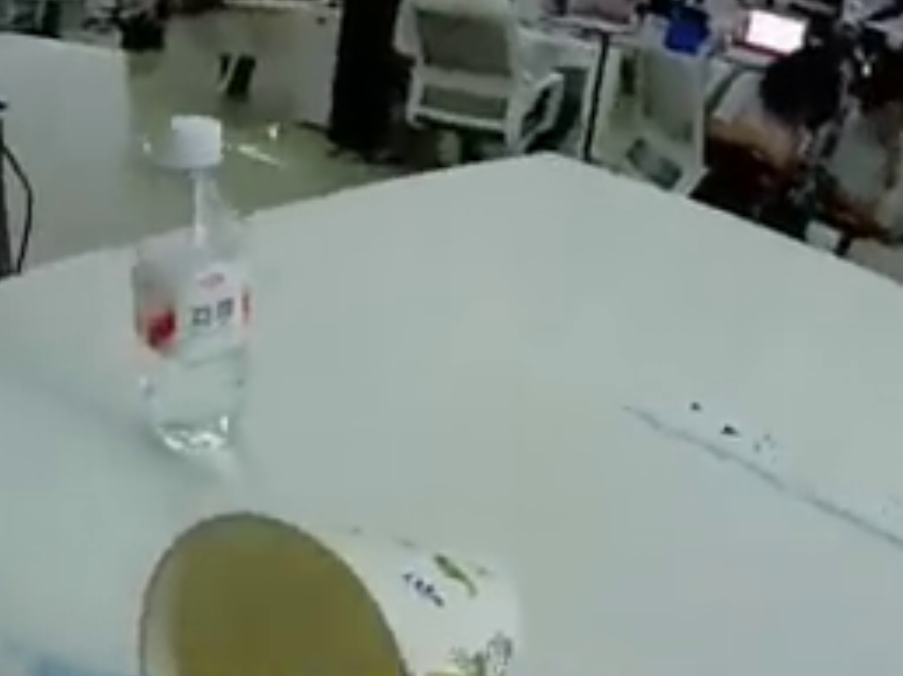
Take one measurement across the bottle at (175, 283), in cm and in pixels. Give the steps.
Real span ≈ 5.8 cm
Opposite edges: (134, 283), (246, 283)
Apparent span = 246 − 134 = 112 px
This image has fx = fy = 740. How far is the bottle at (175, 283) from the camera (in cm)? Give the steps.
Distance from the camera = focal length × real span ÷ apparent span = 740 × 5.8 ÷ 112 = 38.3 cm
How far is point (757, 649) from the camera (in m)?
0.311
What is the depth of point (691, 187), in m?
2.274
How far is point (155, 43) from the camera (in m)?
5.174
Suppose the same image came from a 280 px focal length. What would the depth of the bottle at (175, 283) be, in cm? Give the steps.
Distance from the camera = focal length × real span ÷ apparent span = 280 × 5.8 ÷ 112 = 14.5 cm
